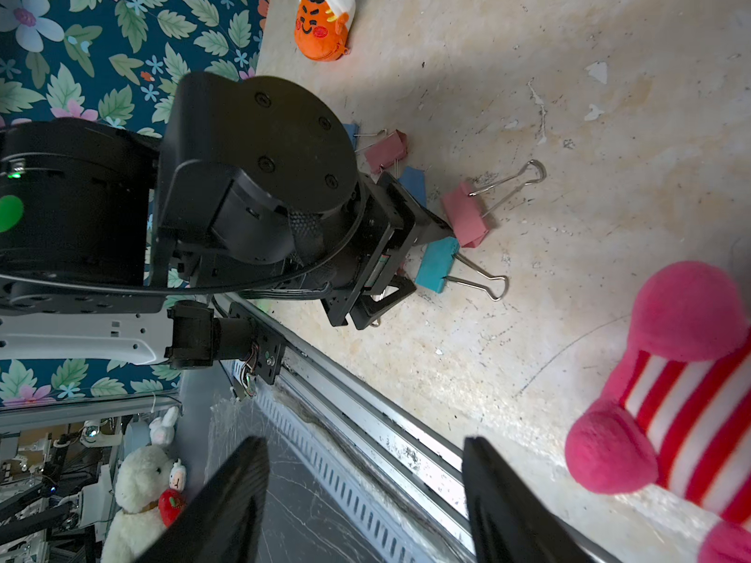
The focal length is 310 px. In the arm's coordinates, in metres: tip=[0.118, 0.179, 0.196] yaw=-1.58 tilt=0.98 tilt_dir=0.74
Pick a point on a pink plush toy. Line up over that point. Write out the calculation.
Pink plush toy: at (687, 425)
Spot straight below the gripper: (551, 389)
Error right in the picture ≈ 0.069 m
Error up in the picture ≈ -0.002 m
Picture right, in the arm's axes = (cos(yaw), sin(yaw)) = (cos(-1.58), sin(-1.58)) = (-0.009, -1.000)
Picture up, in the arm's axes = (-sin(yaw), cos(yaw)) = (1.000, -0.009)
Move = error right · picture right + error up · picture up = 0.069 · (-0.009, -1.000) + (-0.002) · (1.000, -0.009) = (-0.003, -0.069) m
Target = tip + move = (0.118, 0.179) + (-0.003, -0.069) = (0.115, 0.110) m
Distance to move = √((-0.003)² + (-0.069)²) = 0.069 m
Lined up to begin with (within 0.02 m)? 0.069 ≥ 0.02, so no
